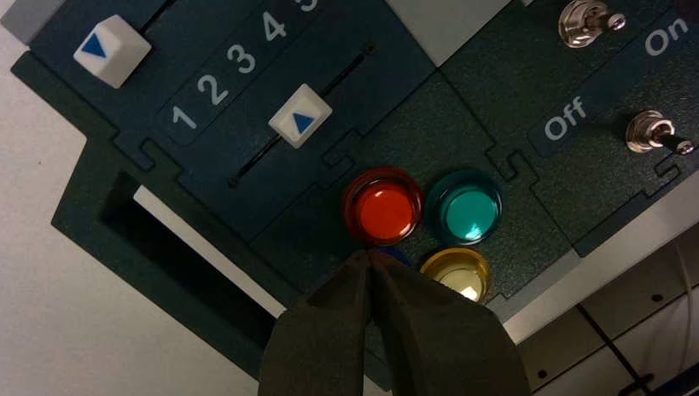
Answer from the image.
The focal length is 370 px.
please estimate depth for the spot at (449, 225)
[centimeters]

Close to 14.3 cm.

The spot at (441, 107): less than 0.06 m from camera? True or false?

false

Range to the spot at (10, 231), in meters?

The camera is 0.223 m from the spot at (10, 231).

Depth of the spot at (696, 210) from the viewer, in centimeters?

Roughly 26.0 cm.

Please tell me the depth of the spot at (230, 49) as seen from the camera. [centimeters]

Somewhere near 12.5 cm.

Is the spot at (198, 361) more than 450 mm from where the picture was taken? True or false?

false

